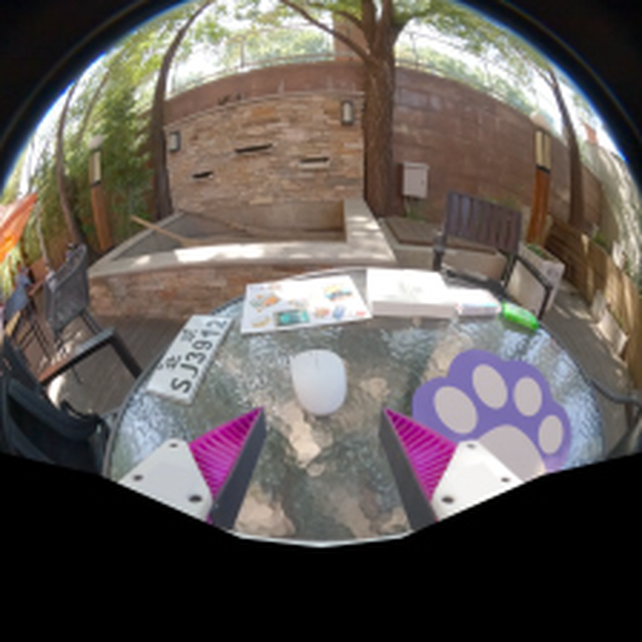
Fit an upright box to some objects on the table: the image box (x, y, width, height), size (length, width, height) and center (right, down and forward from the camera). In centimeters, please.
1. white computer mouse: [289, 350, 58, 66], [8.4, 5.6, 3.8], [-0.4, 6.8, 28.1] cm

